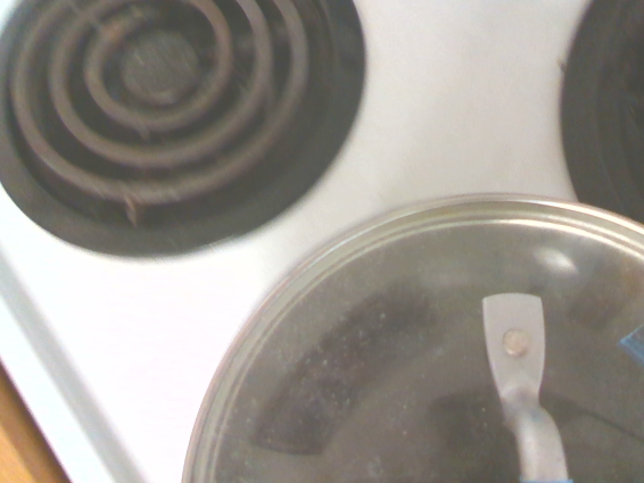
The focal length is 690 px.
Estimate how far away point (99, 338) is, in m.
0.297
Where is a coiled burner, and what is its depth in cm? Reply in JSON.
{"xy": [180, 74], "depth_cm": 31.8}
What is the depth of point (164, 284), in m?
0.301
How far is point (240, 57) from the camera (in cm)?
31.9
